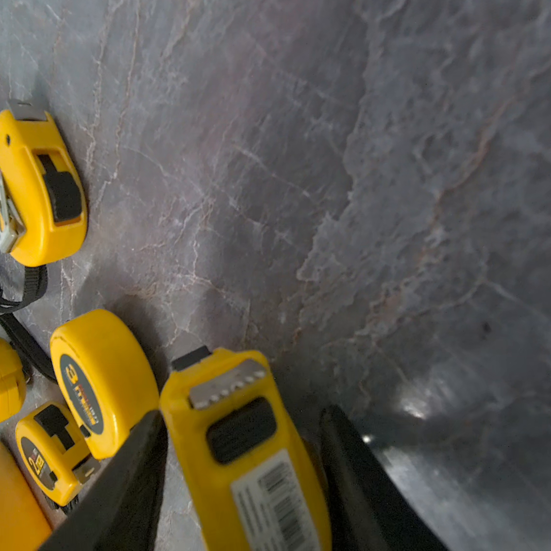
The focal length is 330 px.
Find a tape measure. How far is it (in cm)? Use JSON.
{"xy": [245, 460], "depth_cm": 7.1}
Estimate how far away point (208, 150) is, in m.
0.101
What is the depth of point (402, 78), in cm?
6.8
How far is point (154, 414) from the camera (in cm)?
9.0
